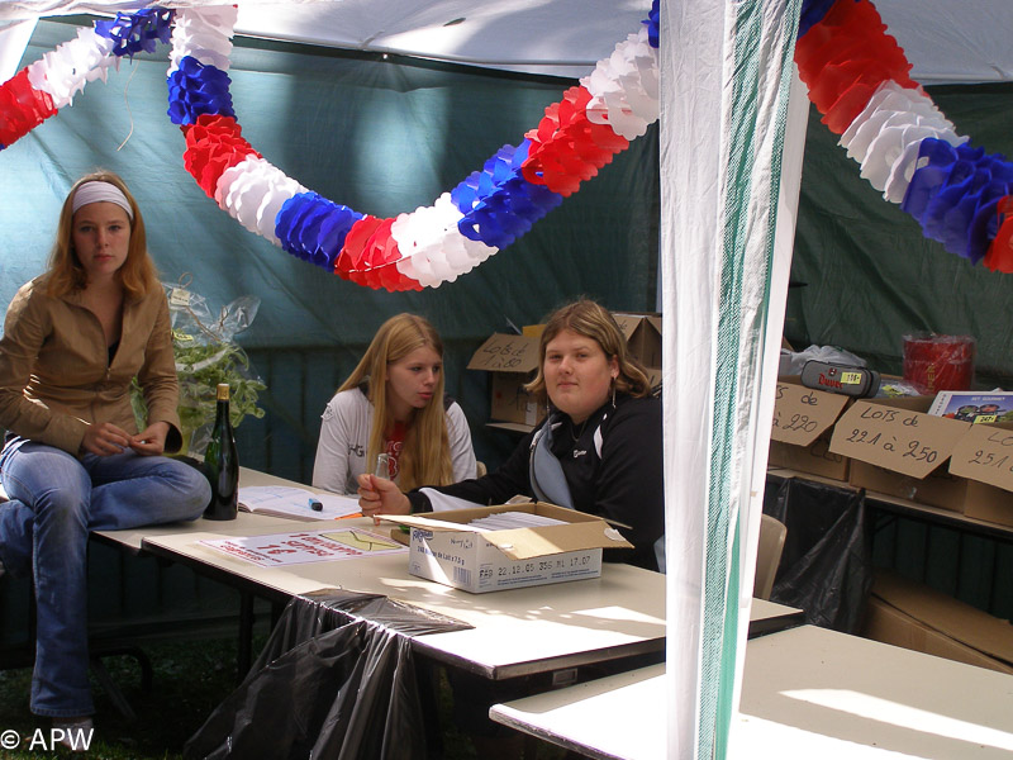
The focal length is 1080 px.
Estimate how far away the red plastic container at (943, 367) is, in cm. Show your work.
Edges: (902, 364), (974, 364)
Real size: about 25.9 cm
Size in pixels = 974 - 902 = 72 px
Distance = focal length * real size / size in pixels = 1080 * 25.9 / 72 = 388.5 cm
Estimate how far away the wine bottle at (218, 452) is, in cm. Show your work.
Edges: (218, 384), (222, 520)
Real size: about 36.6 cm
Size in pixels = sqrt((222 - 218)^2 + (520 - 384)^2) = 136 px
Distance = focal length * real size / size in pixels = 1080 * 36.6 / 136 = 290.6 cm
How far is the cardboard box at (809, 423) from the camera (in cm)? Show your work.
Edges: (797, 381), (797, 472)
Real size: about 32.2 cm
Size in pixels = 472 - 381 = 91 px
Distance = focal length * real size / size in pixels = 1080 * 32.2 / 91 = 382.2 cm
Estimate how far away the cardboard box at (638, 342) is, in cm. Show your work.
Edges: (643, 314), (644, 366)
Real size: about 22.7 cm
Size in pixels = sqrt((644 - 643)^2 + (366 - 314)^2) = 52 px
Distance = focal length * real size / size in pixels = 1080 * 22.7 / 52 = 471.5 cm
